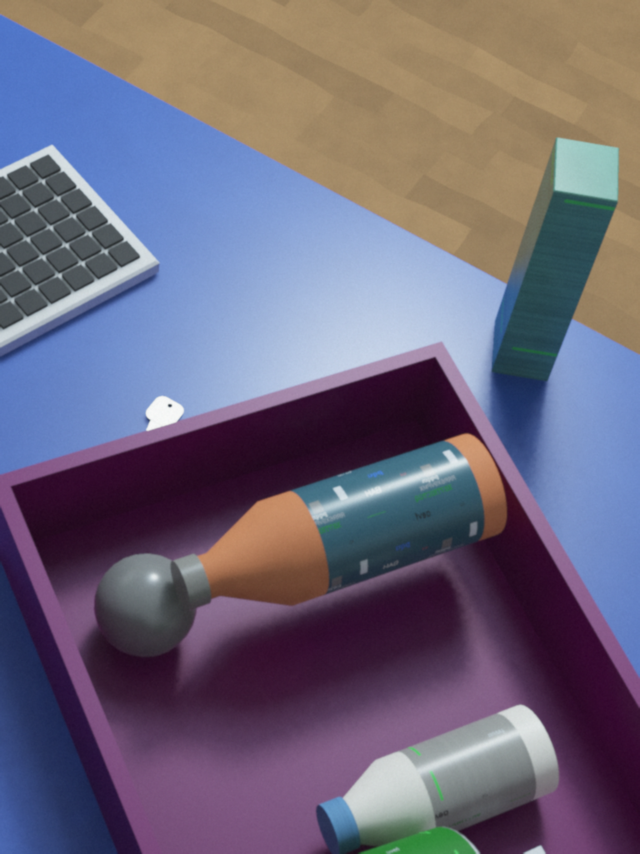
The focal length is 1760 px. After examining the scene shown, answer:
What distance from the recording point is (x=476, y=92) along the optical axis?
2.457 meters

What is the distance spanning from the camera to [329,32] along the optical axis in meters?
2.488

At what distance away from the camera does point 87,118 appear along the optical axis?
129.5 cm

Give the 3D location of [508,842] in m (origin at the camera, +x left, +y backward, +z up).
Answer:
(-0.109, -1.017, -0.240)

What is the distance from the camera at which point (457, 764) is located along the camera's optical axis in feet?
3.223

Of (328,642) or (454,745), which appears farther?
(328,642)

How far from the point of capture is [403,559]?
1.028 m

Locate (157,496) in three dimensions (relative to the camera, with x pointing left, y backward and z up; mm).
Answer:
(102, -1110, -44)

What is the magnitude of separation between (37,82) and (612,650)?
615 millimetres

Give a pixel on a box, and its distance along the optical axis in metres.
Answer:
[555, 257], 1.105 metres

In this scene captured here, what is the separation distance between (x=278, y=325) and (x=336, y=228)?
10.0 centimetres

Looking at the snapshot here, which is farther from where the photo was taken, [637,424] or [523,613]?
[637,424]

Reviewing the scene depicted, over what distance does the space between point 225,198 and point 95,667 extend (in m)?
0.385

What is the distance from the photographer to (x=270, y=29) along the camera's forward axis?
8.124 ft

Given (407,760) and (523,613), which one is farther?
(523,613)

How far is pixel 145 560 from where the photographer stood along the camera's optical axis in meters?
1.027

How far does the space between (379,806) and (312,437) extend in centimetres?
26.3

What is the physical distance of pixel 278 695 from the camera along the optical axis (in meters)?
1.051
